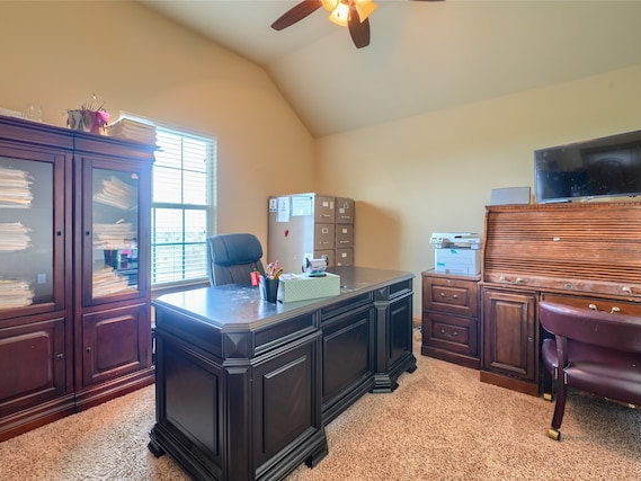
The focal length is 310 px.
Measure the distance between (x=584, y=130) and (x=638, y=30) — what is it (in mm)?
778

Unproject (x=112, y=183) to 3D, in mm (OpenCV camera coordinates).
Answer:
(-1587, -436, 2370)

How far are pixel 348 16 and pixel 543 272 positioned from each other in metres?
2.37

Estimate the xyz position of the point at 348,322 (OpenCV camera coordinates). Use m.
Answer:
(0.19, 0.55, 2.07)

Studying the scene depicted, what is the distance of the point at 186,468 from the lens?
1521 millimetres

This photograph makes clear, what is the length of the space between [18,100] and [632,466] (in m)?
4.49

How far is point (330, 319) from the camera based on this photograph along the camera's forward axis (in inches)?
74.5

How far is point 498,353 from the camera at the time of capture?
8.27ft

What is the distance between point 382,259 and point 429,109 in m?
1.98

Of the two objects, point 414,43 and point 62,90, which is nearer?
point 62,90

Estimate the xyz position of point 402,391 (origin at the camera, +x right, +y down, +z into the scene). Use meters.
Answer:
(0.64, 1.17, 2.41)

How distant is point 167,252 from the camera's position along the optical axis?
330 cm

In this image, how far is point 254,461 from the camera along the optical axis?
4.51ft

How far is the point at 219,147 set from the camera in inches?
144

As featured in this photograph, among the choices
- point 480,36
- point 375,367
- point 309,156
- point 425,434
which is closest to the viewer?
point 425,434

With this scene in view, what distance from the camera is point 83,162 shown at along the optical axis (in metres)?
2.15

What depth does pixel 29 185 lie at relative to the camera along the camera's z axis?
6.60ft

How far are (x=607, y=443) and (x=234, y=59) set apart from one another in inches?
186

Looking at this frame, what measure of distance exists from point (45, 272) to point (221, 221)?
5.94 ft

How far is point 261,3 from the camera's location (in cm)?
291

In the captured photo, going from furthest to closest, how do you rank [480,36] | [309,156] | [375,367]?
1. [309,156]
2. [480,36]
3. [375,367]

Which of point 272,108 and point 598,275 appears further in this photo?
point 272,108

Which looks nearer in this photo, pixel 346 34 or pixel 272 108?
pixel 346 34
